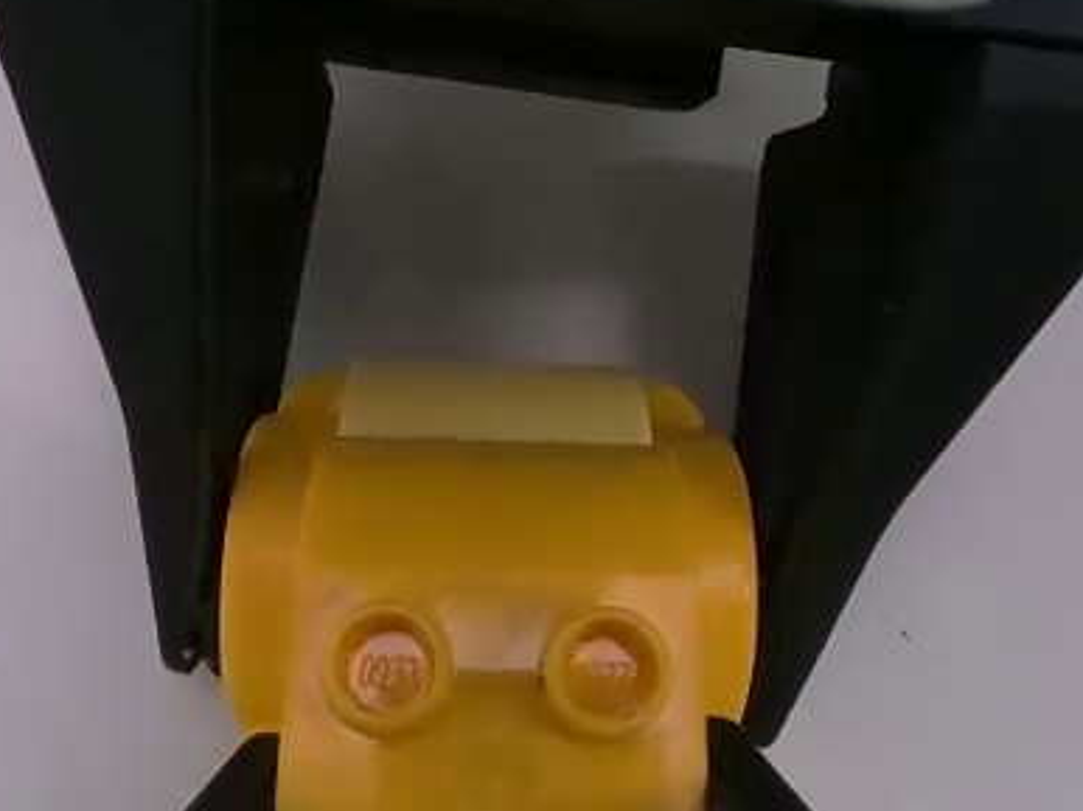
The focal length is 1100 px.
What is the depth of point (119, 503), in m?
0.141
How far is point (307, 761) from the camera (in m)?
0.080
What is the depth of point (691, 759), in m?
0.083
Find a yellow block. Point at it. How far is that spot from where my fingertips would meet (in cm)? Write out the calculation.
Where the fingertips would meet: at (487, 792), depth ~ 9.5 cm
Yellow block: at (492, 568), depth ~ 8.4 cm
Forward = object depth - fingertip depth = 8.4 - 9.5 = -1.1 cm
Right of the fingertips ~ 0.0 cm
Down from the fingertips ~ -2.1 cm
Distance = sqrt(forward**2 + right**2 + down**2) = sqrt((-1.1)**2 + 0.0**2 + (-2.1)**2) = 2.4 cm
